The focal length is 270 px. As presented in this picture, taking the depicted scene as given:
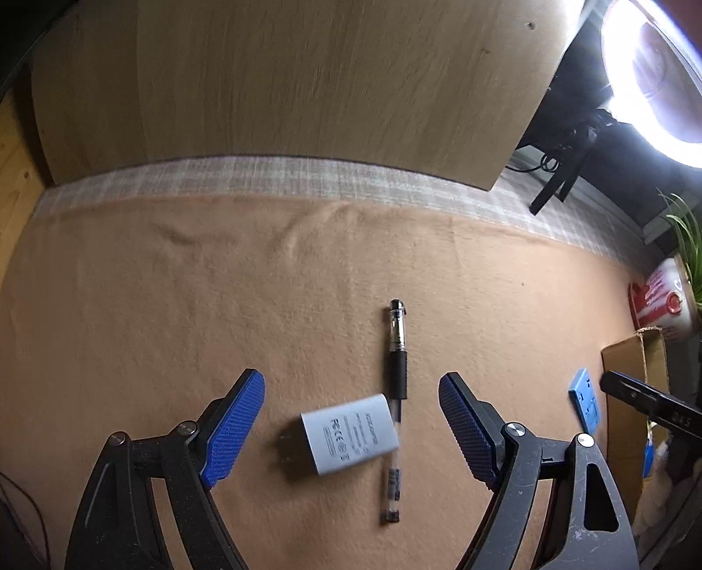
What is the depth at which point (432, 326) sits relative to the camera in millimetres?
185

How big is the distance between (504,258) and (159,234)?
305 mm

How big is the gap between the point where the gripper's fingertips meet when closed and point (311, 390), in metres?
0.037

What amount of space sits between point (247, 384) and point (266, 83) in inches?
8.66

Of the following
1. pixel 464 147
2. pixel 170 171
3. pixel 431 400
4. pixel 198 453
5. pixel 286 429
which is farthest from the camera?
pixel 464 147

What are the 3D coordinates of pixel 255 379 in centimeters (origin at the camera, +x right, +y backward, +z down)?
(-4.1, -10.6, 3.5)

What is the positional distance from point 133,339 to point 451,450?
0.226m

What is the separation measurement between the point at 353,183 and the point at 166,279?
0.174 meters

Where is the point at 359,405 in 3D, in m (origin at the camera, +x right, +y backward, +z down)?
(0.004, -0.133, 0.057)

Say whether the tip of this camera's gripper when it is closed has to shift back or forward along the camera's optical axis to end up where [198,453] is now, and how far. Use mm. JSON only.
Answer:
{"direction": "back", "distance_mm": 70}

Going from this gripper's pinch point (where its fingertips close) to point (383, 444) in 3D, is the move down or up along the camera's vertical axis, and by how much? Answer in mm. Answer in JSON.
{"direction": "down", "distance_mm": 43}

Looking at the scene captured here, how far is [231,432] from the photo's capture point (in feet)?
0.254

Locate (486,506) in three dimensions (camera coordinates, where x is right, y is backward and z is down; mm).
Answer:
(101, -137, 157)

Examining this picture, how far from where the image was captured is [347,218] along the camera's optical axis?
0.205 meters

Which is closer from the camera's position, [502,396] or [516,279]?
[502,396]

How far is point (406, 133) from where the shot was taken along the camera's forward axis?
0.707ft

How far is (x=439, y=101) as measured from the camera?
0.610ft

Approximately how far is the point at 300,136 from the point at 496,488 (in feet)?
0.878

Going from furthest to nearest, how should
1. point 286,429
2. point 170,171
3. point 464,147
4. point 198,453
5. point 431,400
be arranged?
point 464,147, point 170,171, point 431,400, point 286,429, point 198,453

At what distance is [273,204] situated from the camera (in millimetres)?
195

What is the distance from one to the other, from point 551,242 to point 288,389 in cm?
34.1

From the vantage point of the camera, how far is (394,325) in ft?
0.566

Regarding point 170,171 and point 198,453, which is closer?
point 198,453

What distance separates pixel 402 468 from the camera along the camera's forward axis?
0.465 ft

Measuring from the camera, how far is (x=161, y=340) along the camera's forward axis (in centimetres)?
13.9

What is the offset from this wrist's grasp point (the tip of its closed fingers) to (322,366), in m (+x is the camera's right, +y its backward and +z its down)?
(-0.018, -0.028, 0.007)
